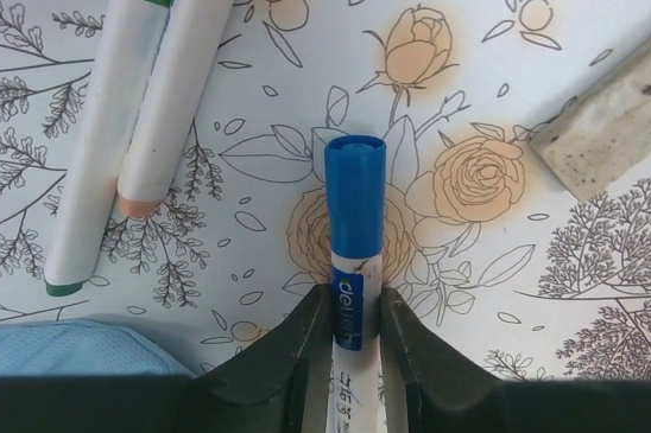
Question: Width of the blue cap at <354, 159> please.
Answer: around 15 mm

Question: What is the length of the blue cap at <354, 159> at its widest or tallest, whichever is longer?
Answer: around 32 mm

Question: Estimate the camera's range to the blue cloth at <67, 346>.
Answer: around 147 mm

